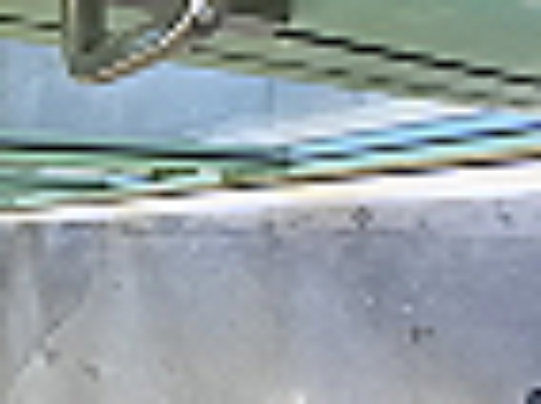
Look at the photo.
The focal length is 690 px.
[request] What's the range from the camera to point [445, 171]? Roughly is fine.
[reply] Roughly 1.4 meters.
[request] What depth would a depth sensor at the camera report for point [72, 19]? Roughly is fine.
[reply] Maybe 0.3 meters.
[request] please estimate depth for point [49, 339]
Roughly is fine.
[reply] Roughly 2.9 meters.
[request] In terms of distance to the camera, which is greater: point [57, 11] or point [171, 285]?
[reply] The more distant is point [171, 285].
[request] Say the depth of point [240, 262]. Roughly is fine.
[reply] Looks like 2.0 meters.
